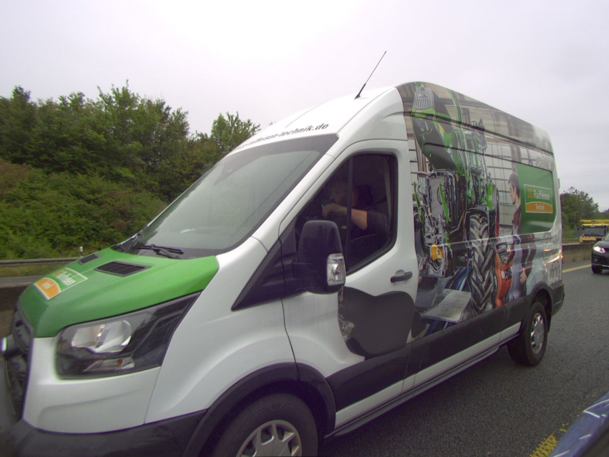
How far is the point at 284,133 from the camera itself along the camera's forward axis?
2.94 meters

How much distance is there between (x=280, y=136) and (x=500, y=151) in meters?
2.20

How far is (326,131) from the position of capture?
2574mm

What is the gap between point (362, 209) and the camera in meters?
2.59

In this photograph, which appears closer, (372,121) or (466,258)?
(372,121)

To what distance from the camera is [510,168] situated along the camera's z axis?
3809 millimetres

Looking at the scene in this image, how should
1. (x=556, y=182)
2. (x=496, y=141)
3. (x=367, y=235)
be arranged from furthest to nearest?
(x=556, y=182) > (x=496, y=141) > (x=367, y=235)

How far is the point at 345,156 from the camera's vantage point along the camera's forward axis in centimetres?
223

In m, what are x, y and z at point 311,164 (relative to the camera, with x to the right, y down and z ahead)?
(0.03, -0.33, 2.04)

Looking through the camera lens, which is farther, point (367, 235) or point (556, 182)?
point (556, 182)

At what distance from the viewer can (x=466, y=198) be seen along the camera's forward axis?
10.4 feet

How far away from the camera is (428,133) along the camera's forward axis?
2.84m

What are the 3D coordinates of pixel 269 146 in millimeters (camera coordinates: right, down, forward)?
(-264, -597, 2842)

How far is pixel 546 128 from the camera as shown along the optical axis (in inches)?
188

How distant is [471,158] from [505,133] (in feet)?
3.24

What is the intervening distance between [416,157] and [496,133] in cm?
148

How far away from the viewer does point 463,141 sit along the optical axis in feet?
10.2

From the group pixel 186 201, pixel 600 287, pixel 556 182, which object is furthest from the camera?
pixel 600 287

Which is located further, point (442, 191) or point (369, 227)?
point (442, 191)

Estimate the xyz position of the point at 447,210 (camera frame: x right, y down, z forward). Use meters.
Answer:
(1.11, -0.13, 3.00)

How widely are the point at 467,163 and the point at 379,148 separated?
118 cm

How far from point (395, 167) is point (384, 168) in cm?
19

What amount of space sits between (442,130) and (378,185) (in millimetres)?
647
